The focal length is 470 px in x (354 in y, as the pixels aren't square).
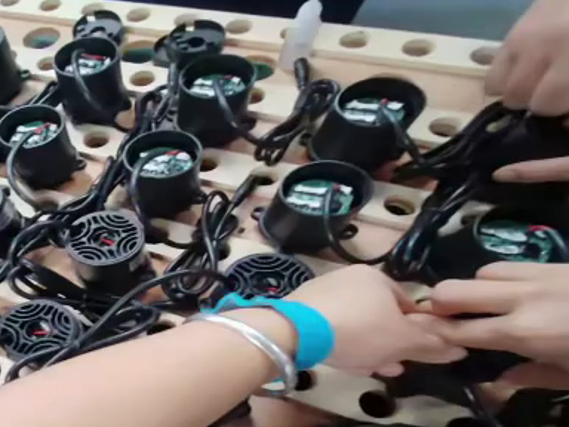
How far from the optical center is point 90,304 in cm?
31.4

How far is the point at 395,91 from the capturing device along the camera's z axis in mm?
448

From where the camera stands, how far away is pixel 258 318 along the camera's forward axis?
21.3 cm

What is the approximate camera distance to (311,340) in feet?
0.709

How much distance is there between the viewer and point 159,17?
57.7 centimetres

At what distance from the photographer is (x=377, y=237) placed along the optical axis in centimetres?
44.5

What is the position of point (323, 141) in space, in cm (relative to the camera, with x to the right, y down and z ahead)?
(2.2, -6.9, 45.9)

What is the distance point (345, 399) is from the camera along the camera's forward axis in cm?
33.9

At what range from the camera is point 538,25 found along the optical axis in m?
0.401

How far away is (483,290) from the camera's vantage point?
27.4cm
